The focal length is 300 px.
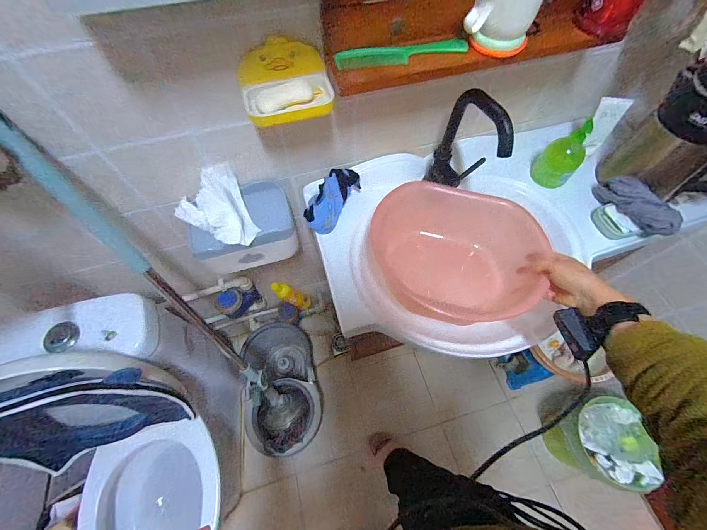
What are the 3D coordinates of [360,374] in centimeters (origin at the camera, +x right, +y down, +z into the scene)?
(2.8, 45.3, 124.2)

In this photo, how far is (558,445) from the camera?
1028mm

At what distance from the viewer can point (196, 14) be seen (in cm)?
40.2

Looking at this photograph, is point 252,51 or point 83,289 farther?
point 83,289

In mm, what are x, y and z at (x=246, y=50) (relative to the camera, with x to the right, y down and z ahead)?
(-161, -321, 449)

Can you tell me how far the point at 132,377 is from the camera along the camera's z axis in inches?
23.72

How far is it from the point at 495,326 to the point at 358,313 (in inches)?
12.03

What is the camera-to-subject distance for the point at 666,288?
801mm

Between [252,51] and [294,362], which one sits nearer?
[252,51]

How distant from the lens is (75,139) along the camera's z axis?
1.558 ft

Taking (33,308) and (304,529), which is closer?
(33,308)

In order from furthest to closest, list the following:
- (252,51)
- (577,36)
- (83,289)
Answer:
(83,289)
(577,36)
(252,51)

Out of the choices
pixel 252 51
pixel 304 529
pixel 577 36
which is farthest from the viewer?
pixel 304 529

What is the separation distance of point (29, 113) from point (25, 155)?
6.1cm

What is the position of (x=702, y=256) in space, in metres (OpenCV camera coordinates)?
(0.826, -0.020, 0.711)

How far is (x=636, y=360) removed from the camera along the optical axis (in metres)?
0.361

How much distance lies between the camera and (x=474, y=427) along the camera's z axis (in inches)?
47.31

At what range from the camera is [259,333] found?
116.6 cm

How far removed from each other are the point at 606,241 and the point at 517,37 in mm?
466

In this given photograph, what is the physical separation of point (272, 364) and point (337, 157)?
87.5cm

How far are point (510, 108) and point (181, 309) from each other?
891mm

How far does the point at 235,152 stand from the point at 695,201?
1.007 meters

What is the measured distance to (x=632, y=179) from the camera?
24.77 inches
